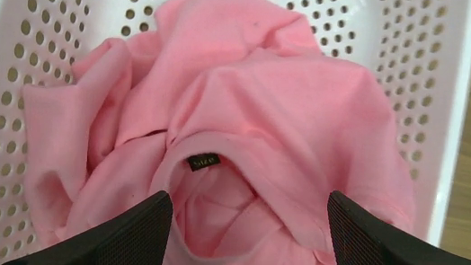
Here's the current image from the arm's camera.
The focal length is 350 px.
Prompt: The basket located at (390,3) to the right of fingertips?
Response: Yes

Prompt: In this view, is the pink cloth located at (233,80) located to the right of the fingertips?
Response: No

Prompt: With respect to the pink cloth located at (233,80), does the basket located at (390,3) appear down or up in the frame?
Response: Up

